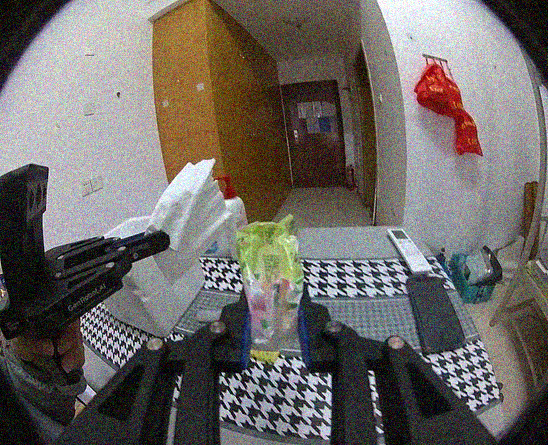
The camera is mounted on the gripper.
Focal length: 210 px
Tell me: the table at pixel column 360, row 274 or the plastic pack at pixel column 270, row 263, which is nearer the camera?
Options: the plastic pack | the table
the plastic pack
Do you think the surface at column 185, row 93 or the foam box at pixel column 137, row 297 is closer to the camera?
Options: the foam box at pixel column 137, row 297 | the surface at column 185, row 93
the foam box at pixel column 137, row 297
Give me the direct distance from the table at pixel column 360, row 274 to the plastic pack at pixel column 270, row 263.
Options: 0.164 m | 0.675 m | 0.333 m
0.333 m
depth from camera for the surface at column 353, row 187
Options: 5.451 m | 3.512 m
3.512 m
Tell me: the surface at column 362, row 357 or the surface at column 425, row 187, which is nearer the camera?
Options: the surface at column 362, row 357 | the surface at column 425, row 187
the surface at column 362, row 357
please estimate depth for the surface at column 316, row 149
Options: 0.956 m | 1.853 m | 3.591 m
3.591 m
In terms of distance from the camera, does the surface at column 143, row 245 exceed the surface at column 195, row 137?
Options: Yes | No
No
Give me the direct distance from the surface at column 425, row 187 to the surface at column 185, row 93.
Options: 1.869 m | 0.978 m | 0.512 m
1.869 m
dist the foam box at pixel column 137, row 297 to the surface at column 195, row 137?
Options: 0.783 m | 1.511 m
1.511 m
